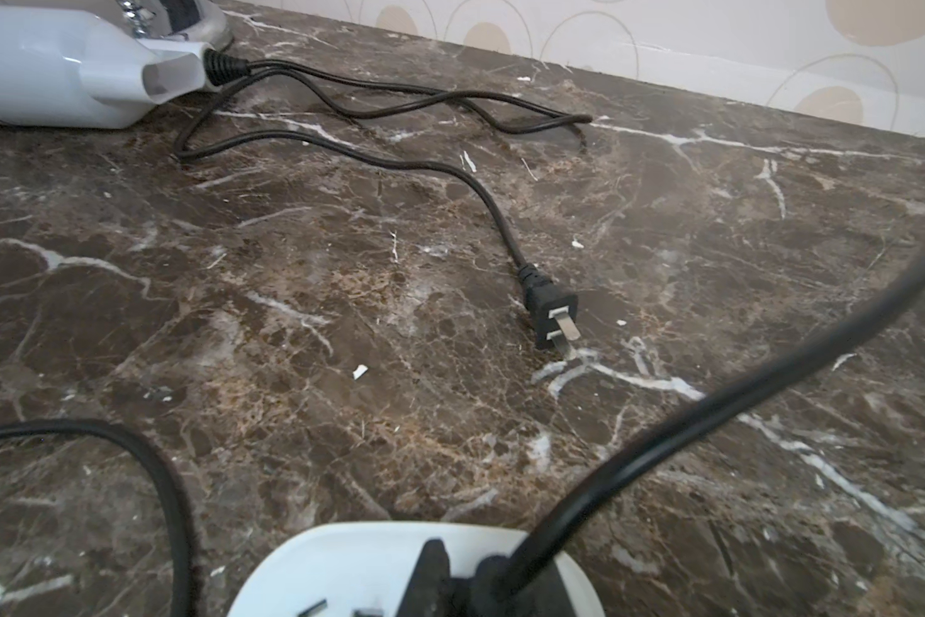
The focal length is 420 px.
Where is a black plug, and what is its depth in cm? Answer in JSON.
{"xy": [552, 304], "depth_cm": 18.1}
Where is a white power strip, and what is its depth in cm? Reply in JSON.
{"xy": [321, 595], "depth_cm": 10.6}
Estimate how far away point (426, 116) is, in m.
0.336
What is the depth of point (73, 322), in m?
0.197
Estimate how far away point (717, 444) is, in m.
0.169
